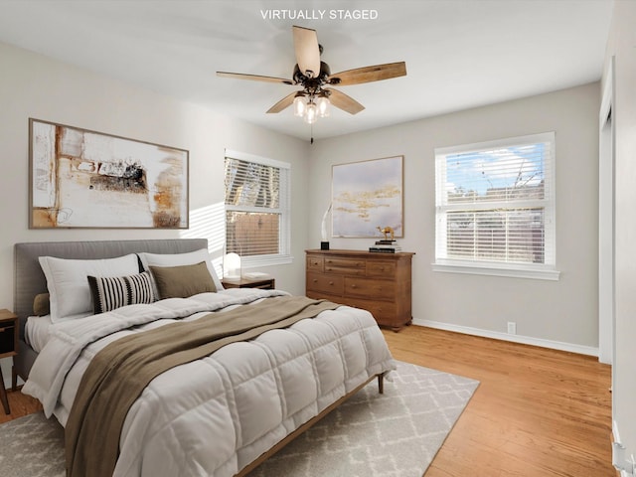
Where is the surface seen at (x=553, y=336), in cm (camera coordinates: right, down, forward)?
(245, 102, 364)

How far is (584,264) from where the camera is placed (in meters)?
3.46

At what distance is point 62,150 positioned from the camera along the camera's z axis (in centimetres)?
297

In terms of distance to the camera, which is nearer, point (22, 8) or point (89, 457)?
point (89, 457)

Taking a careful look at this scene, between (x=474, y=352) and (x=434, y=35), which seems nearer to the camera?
(x=434, y=35)

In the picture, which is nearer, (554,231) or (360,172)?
(554,231)

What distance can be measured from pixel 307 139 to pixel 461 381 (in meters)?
4.01

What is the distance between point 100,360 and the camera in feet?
5.49

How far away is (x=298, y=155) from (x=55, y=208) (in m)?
3.29

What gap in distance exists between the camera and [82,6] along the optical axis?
2248mm

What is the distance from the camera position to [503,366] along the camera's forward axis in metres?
3.22

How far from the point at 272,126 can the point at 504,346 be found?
153 inches

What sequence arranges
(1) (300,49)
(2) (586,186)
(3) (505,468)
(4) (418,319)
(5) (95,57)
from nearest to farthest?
(3) (505,468), (1) (300,49), (5) (95,57), (2) (586,186), (4) (418,319)

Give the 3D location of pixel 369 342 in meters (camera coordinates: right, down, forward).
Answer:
(0.37, 0.74, 2.49)

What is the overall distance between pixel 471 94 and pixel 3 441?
4.69 metres

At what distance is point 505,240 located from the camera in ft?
13.0

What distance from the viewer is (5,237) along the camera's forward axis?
269cm

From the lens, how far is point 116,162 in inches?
131

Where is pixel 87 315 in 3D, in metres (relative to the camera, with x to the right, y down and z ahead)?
(-1.70, 0.57, 2.58)

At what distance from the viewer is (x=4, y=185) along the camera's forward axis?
8.80 ft

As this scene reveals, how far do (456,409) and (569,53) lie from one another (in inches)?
115

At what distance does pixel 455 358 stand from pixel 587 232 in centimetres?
180

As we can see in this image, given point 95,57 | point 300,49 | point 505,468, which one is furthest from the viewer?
point 95,57
